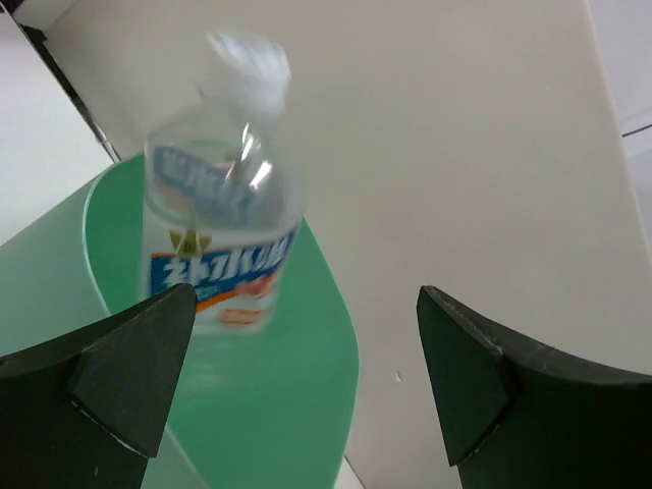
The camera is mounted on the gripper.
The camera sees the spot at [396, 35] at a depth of 452 millimetres.
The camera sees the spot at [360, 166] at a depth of 528 millimetres.
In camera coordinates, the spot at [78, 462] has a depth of 81 millimetres.
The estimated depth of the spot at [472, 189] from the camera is 504 millimetres.
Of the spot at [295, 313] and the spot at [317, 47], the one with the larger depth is the spot at [317, 47].
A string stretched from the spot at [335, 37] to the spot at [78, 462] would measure 488 millimetres.
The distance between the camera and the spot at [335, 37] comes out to 466 millimetres.
